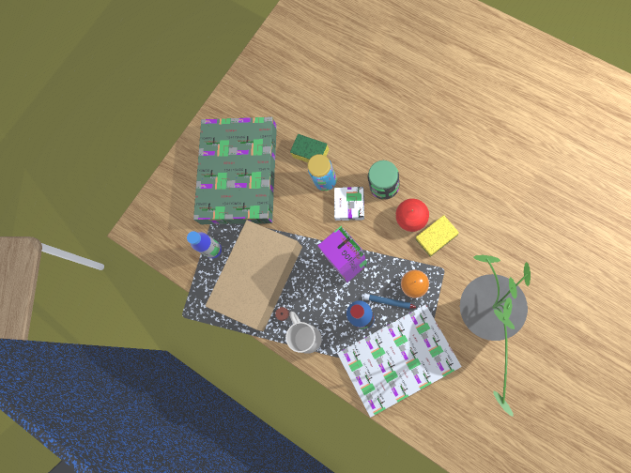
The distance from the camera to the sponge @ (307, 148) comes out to 1.5 m.
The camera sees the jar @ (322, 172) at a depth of 1.4 m.
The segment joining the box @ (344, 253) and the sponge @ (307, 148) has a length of 0.4 m.
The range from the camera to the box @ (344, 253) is 1.2 m.
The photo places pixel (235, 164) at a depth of 1.5 m.
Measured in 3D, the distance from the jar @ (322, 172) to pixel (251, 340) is 1.2 m.
